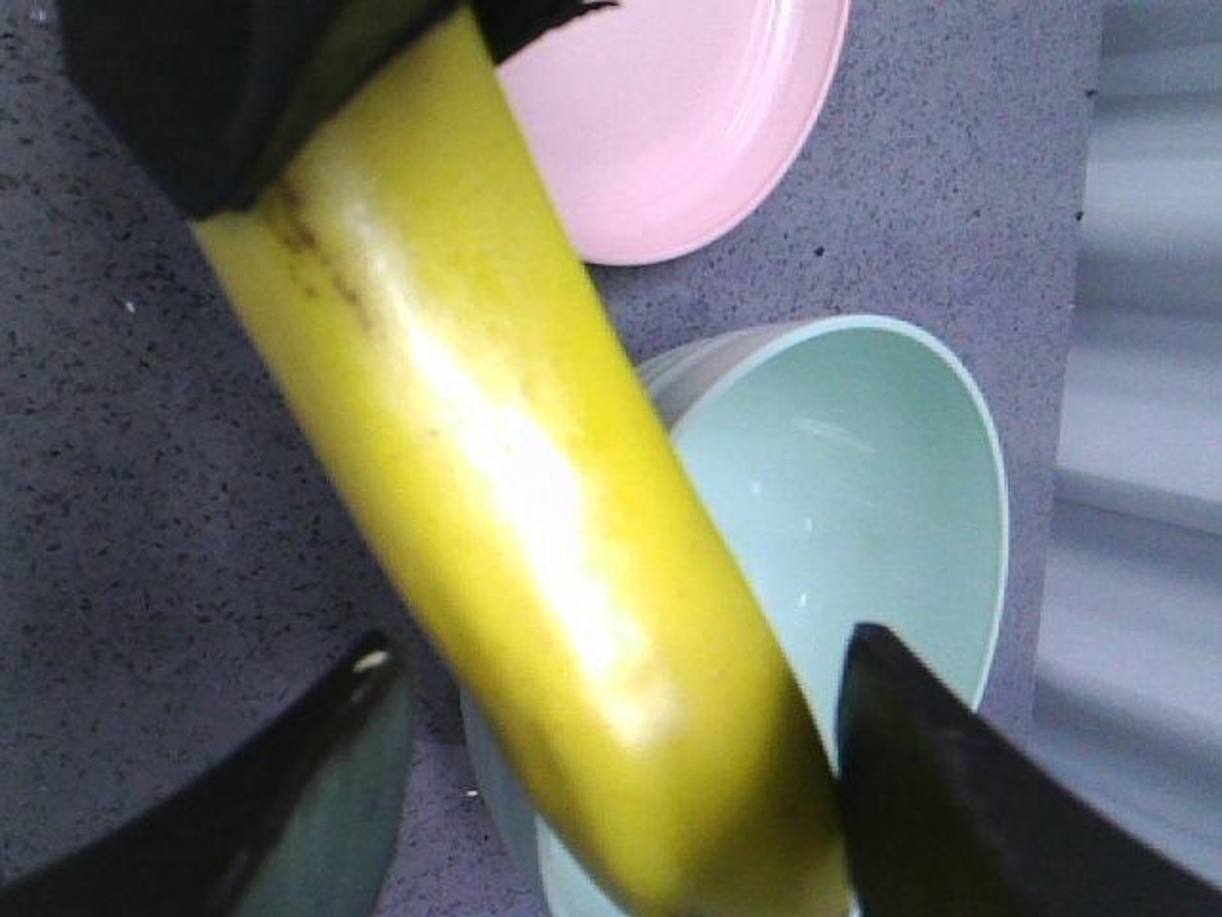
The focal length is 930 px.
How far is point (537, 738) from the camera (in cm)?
11.1
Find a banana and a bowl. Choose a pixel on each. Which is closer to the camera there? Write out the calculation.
Banana: pixel (405, 281), depth ≈ 10.0 cm
Bowl: pixel (837, 444), depth ≈ 33.3 cm
Depths: 10.0 < 33.3
Answer: banana
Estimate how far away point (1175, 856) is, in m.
0.570
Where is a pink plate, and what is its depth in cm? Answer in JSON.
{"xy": [669, 113], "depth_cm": 30.4}
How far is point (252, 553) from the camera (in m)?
0.247
